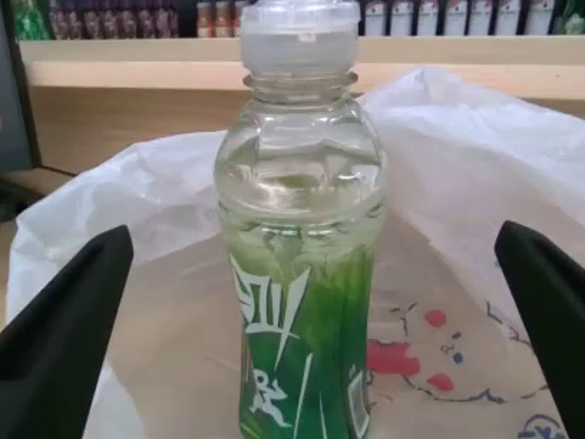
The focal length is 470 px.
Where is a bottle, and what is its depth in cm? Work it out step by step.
Pixel: (297, 246)
Endpoints: (224, 239), (376, 239)
Apparent size = 376 - 224 = 152 px
Physical size: about 5.8 cm
Distance from the camera = focal length * physical size / apparent size = 470 * 5.8 / 152 = 17.9 cm
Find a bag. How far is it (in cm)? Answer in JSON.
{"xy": [572, 215], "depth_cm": 23.4}
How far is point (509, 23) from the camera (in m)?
1.555
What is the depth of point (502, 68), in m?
0.285
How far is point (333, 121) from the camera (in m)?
0.163
